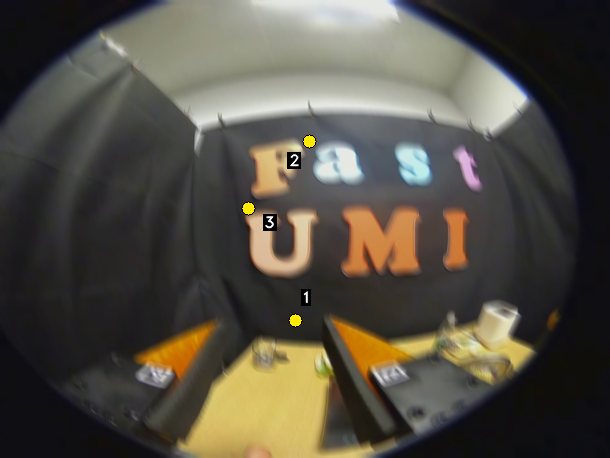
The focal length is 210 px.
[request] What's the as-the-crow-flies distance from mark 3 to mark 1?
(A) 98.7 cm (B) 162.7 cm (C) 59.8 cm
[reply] C
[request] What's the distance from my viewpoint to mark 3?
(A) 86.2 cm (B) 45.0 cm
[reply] A
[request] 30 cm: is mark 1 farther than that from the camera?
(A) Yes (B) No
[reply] A
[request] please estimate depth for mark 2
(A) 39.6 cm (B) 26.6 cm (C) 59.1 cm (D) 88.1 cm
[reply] D
